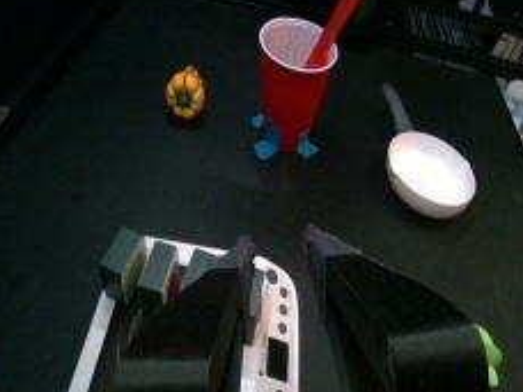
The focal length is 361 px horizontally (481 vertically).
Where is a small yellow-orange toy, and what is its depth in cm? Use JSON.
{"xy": [186, 95], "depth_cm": 49.6}
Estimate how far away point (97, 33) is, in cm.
60.2
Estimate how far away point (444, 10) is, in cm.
84.0
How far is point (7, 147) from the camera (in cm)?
44.3
